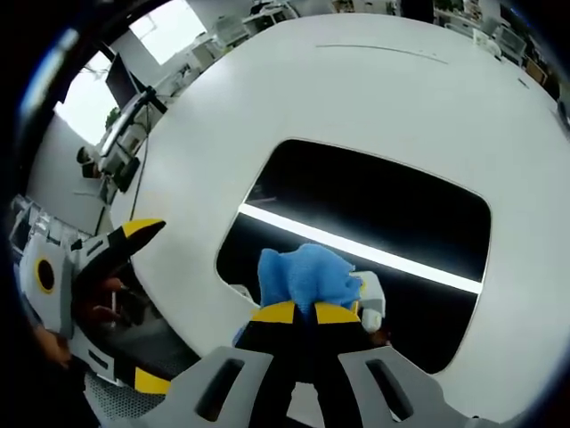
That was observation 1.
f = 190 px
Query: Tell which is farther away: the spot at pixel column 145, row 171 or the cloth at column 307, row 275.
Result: the spot at pixel column 145, row 171
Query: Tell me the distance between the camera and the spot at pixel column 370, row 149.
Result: 16.5 cm
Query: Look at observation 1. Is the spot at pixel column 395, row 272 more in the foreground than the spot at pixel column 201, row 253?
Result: yes
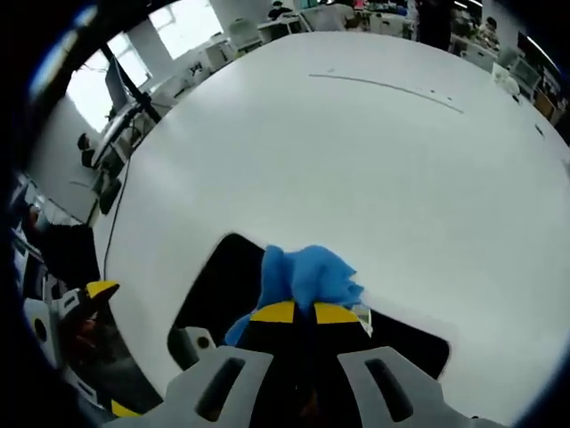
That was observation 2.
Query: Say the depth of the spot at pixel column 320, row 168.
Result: 18.5 cm
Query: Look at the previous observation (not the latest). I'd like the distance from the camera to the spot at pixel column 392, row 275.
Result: 11.9 cm
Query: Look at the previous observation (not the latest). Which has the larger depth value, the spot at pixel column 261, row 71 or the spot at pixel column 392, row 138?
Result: the spot at pixel column 261, row 71
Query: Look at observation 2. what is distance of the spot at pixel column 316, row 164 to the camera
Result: 18.8 cm
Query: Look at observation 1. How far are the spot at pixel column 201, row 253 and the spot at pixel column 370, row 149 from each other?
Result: 20.4 cm
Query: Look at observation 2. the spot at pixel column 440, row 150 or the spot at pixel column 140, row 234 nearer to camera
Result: the spot at pixel column 440, row 150
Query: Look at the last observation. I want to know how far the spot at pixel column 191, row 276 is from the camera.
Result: 16.5 cm
